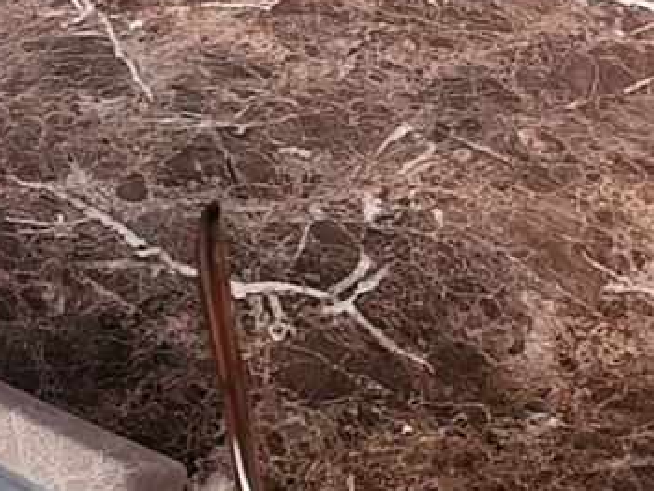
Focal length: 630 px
Q: Depth difference? the point at column 6, row 144 vs. the point at column 126, row 436.
A: 69 millimeters
Q: Depth difference? the point at column 514, row 150 vs. the point at column 193, row 373.
A: 43 millimeters
Q: Depth difference? the point at column 152, row 17 vs. the point at column 294, row 272.
A: 75 millimeters
Q: Distance of the point at column 496, row 242 from the lens?
A: 277 millimeters
Q: How far is the point at column 193, row 373 located from the point at column 496, row 242?
A: 143 millimeters
